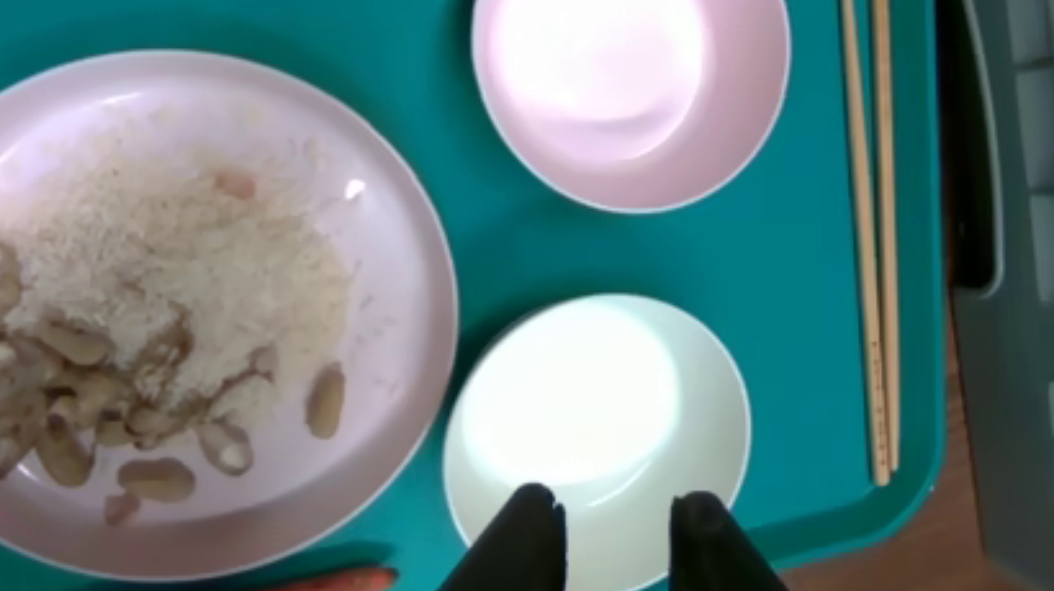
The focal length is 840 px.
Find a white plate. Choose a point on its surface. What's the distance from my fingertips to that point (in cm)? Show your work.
Where the fingertips would meet: at (610, 526), depth: about 9.5 cm
White plate: at (253, 515), depth: about 31.2 cm
Forward = object depth - fingertip depth = 31.2 - 9.5 = 21.7 cm
Right of the fingertips: about -13.7 cm
Down from the fingertips: about 7.3 cm
Total distance = sqrt(forward^2 + right^2 + down^2) = sqrt(21.7^2 + (-13.7)^2 + 7.3^2) = 26.7 cm
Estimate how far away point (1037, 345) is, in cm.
37.1
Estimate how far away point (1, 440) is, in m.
0.281
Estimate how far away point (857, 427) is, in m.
0.402
